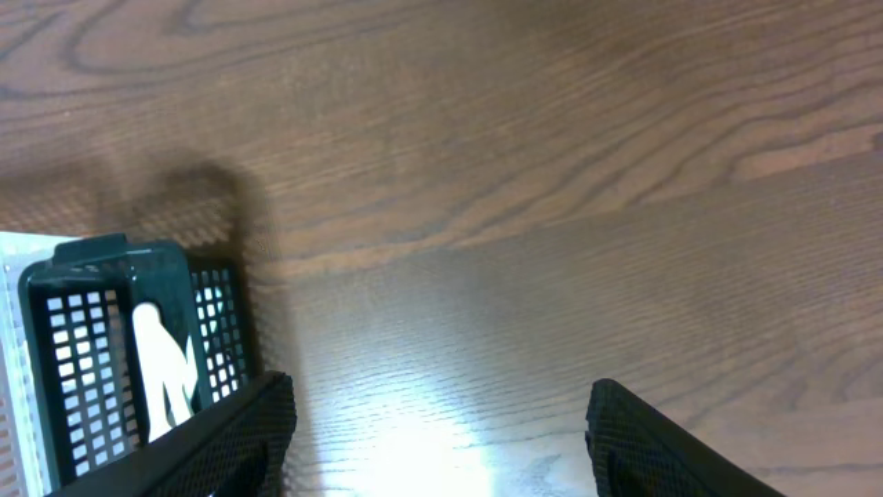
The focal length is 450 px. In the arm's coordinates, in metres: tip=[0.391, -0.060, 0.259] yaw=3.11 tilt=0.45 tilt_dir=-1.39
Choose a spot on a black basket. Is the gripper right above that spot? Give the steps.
Black basket: pixel (97, 349)
Going straight down, the gripper lands at: (473, 294)
Gap right in the picture ≈ -0.301 m
Gap up in the picture ≈ -0.047 m
Picture right, in the arm's axes = (cos(yaw), sin(yaw)) = (cos(3.11), sin(3.11)) = (-1.000, 0.032)
Picture up, in the arm's axes = (-sin(yaw), cos(yaw)) = (-0.032, -1.000)
Move = gap right * picture right + gap up * picture up = -0.301 * (-1.000, 0.032) + (-0.047) * (-0.032, -1.000) = (0.303, 0.037) m
Goal = tip + move = (0.391, -0.060) + (0.303, 0.037) = (0.694, -0.023) m
Distance to move = sqrt(0.303^2 + 0.037^2) = 0.305 m
Lined up (within 0.02 m)? 0.305 >= 0.02, so no
